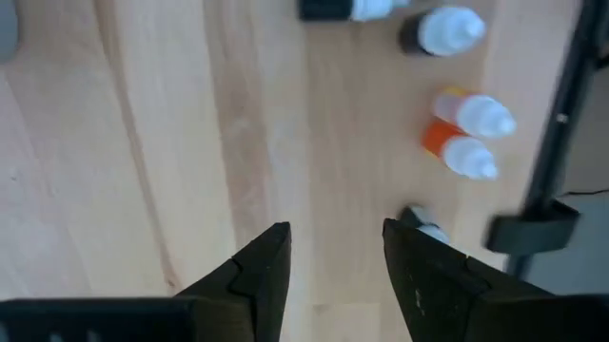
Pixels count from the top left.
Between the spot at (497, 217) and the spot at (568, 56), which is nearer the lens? The spot at (568, 56)
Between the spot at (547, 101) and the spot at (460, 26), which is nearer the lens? The spot at (460, 26)
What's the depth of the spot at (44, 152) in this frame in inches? Approximately 6.2 inches
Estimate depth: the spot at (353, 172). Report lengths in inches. Approximately 7.1 inches
